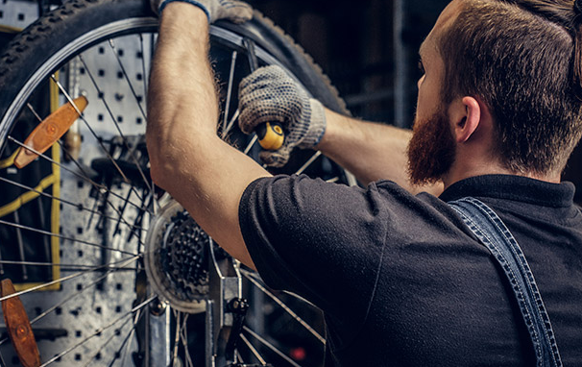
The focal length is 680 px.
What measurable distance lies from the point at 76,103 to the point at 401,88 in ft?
6.02

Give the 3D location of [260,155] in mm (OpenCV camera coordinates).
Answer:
(-56, -53, 1265)

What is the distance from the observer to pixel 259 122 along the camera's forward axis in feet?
3.87

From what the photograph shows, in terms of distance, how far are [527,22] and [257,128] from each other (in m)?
0.47

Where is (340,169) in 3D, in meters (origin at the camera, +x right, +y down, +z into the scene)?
(0.11, -0.03, 1.55)

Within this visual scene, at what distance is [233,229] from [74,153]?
1.95ft

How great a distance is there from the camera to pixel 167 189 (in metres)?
1.01

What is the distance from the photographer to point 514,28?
97cm

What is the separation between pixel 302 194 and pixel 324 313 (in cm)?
21

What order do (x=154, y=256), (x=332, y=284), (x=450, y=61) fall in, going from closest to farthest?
(x=332, y=284) < (x=450, y=61) < (x=154, y=256)

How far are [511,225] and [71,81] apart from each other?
2.98ft

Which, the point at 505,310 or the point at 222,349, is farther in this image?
the point at 222,349

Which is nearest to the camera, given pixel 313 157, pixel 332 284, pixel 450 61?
pixel 332 284

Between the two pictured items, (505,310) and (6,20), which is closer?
(505,310)

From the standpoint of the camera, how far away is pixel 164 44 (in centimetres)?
108

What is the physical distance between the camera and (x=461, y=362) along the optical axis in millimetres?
852

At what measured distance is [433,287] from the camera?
844 mm

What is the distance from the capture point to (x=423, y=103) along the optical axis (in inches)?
42.2

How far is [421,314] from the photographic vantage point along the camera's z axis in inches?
33.1

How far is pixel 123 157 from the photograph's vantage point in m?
1.39

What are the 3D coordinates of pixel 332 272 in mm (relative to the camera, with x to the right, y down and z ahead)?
(50, 107, 830)

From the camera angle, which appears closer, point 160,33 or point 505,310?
point 505,310

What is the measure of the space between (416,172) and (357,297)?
32 cm
